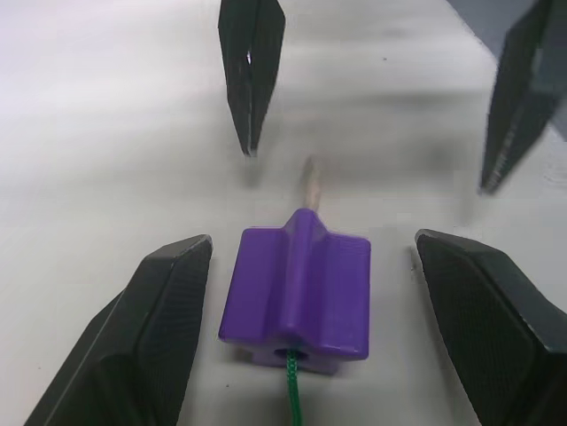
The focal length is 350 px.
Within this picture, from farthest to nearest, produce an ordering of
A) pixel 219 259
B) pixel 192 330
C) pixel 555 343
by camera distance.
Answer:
pixel 219 259 > pixel 192 330 > pixel 555 343

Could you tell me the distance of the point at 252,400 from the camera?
8.5cm

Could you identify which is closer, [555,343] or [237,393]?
[555,343]

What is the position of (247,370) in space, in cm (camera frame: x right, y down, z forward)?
(-0.9, 4.1, 9.0)

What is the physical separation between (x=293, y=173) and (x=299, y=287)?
57 millimetres

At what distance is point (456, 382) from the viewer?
0.276ft

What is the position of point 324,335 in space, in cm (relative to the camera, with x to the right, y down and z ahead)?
(0.9, 2.7, 7.5)

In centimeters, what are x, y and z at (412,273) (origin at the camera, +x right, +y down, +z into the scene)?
(3.8, 1.8, 10.2)

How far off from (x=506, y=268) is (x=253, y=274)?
54 mm

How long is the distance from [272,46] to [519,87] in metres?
0.071

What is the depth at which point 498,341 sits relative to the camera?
6.4cm

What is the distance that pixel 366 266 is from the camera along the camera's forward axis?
84 mm

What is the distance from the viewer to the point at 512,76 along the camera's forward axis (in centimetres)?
9.0

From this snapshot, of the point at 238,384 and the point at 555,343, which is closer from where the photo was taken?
the point at 555,343

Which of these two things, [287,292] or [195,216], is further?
[195,216]

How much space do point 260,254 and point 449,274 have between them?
0.148ft

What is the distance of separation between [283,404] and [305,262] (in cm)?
3.7

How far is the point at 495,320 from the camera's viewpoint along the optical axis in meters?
0.064

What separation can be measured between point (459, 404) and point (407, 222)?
0.051 m

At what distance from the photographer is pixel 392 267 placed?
0.339 feet

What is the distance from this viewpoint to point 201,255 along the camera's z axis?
88mm

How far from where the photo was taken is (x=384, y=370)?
87mm

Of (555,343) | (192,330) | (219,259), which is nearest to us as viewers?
(555,343)
